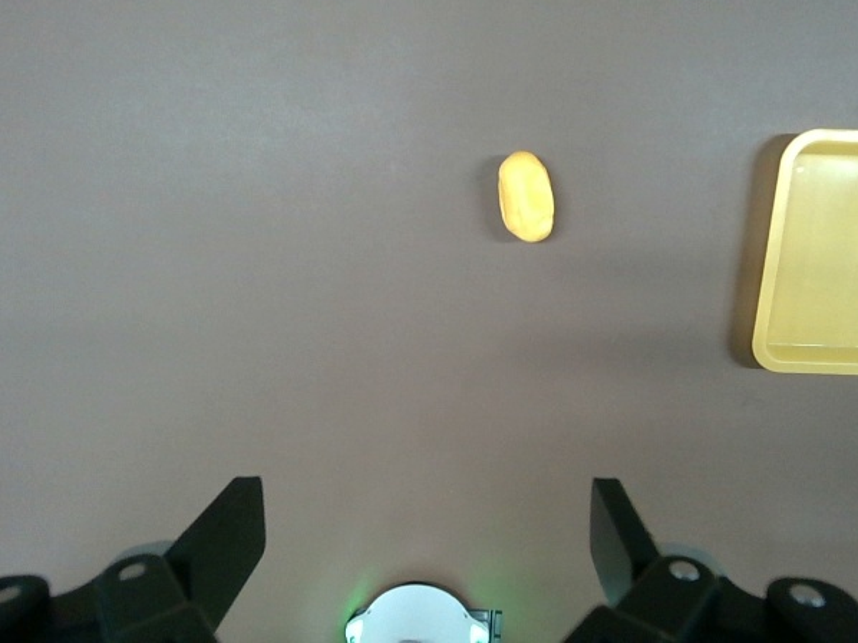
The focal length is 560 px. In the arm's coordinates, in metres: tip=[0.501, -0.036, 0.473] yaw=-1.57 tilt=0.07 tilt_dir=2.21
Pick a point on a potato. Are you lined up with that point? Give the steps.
Potato: at (525, 197)
Spot straight below the gripper: (477, 306)
Error right in the picture ≈ 0.051 m
Error up in the picture ≈ 0.116 m
Picture right, in the arm's axes = (cos(yaw), sin(yaw)) = (cos(-1.57), sin(-1.57)) = (0.001, -1.000)
Picture up, in the arm's axes = (-sin(yaw), cos(yaw)) = (1.000, 0.001)
Move = error right × picture right + error up × picture up = 0.051 × (0.001, -1.000) + 0.116 × (1.000, 0.001) = (0.116, -0.051) m
New position = tip + move = (0.501, -0.036) + (0.116, -0.051) = (0.617, -0.087) m
Length of the move = √(0.116² + (-0.051)²) = 0.127 m
Lined up (within 0.02 m)? 0.127 ≥ 0.02, so no
